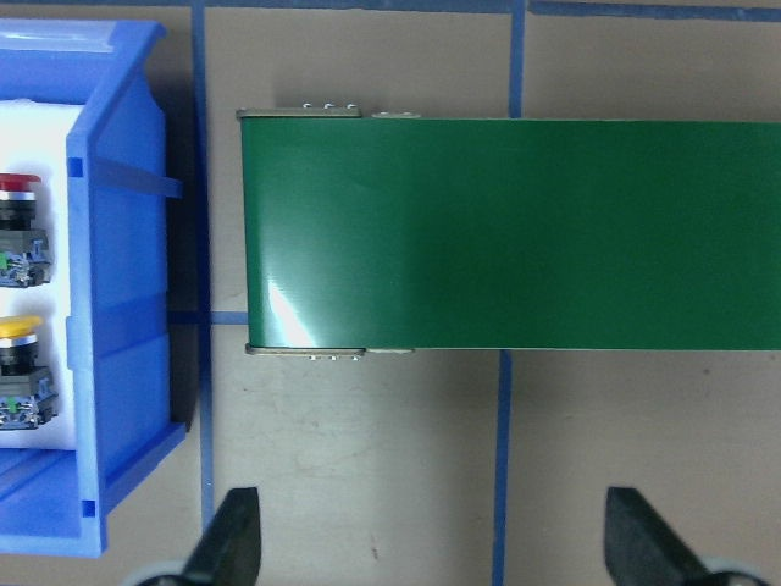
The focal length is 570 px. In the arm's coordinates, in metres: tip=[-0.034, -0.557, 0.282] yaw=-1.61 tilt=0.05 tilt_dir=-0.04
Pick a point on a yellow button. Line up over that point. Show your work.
Yellow button: pixel (15, 326)
Spot straight below the gripper: (412, 345)
Gap right in the image ≈ -0.279 m
Gap up in the image ≈ 0.028 m
Image right, in the arm's axes = (cos(yaw), sin(yaw)) = (cos(-1.61), sin(-1.61)) = (-0.039, -0.999)
Image up, in the arm's axes = (-sin(yaw), cos(yaw)) = (0.999, -0.039)
Move = gap right × image right + gap up × image up = -0.279 × (-0.039, -0.999) + 0.028 × (0.999, -0.039) = (0.039, 0.278) m
Target = tip + move = (-0.034, -0.557) + (0.039, 0.278) = (0.005, -0.279) m
Length of the move = √(0.039² + 0.278²) = 0.281 m
Lined up before the move (within 0.02 m)? 0.281 ≥ 0.02, so no
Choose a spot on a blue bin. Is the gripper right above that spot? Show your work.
Blue bin: pixel (57, 493)
Spot straight below the gripper: (412, 345)
Gap right in the image ≈ -0.235 m
Gap up in the image ≈ -0.079 m
Image right, in the arm's axes = (cos(yaw), sin(yaw)) = (cos(-1.61), sin(-1.61)) = (-0.039, -0.999)
Image up, in the arm's axes = (-sin(yaw), cos(yaw)) = (0.999, -0.039)
Move = gap right × image right + gap up × image up = -0.235 × (-0.039, -0.999) + (-0.079) × (0.999, -0.039) = (-0.070, 0.238) m
Target = tip + move = (-0.034, -0.557) + (-0.070, 0.238) = (-0.104, -0.319) m
Length of the move = √((-0.070)² + 0.238²) = 0.248 m
Lined up (within 0.02 m)? 0.248 ≥ 0.02, so no
